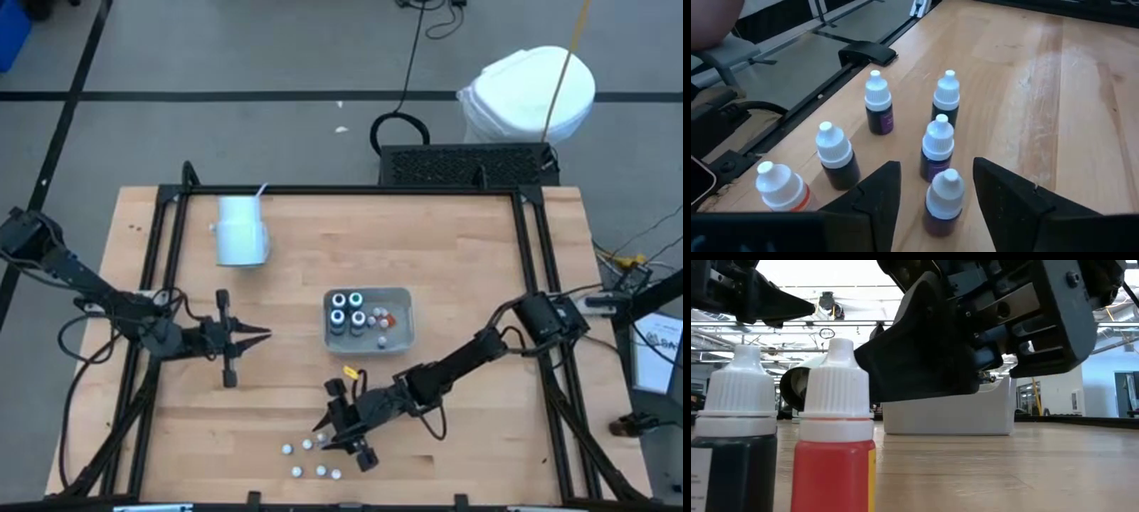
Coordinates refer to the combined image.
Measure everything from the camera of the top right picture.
The planar move that aligns the end effector with the small white-capped bottle at (944, 201) is 0.1 cm to the right and 0.7 cm down.
